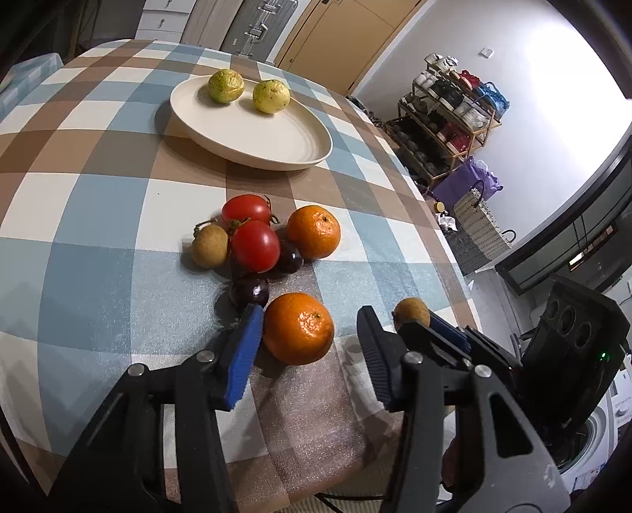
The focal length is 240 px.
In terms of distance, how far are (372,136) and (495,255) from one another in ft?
3.481

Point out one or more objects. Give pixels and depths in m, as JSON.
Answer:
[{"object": "cream plate", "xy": [300, 150], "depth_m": 0.277}, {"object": "woven basket", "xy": [480, 225], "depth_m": 0.955}, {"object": "shoe rack", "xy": [454, 111], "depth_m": 1.283}]

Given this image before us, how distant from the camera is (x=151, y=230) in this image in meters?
0.140

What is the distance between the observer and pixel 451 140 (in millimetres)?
1348

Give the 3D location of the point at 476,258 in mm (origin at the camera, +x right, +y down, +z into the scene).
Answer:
(883, 61, 1069)

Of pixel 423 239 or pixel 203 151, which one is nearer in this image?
pixel 203 151

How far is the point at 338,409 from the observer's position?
138mm

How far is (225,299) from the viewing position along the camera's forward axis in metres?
0.146

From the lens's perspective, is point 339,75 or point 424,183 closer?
point 424,183

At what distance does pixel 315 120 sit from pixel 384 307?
9.85 inches

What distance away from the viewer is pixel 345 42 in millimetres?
1876

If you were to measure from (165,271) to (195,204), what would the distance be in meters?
0.061

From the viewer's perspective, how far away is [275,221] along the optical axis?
0.664ft

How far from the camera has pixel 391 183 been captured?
1.239ft

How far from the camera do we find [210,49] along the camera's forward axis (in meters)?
0.376

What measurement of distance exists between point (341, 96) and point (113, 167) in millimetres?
605

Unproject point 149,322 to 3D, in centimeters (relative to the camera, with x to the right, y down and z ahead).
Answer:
(-9.1, 4.3, 11.2)
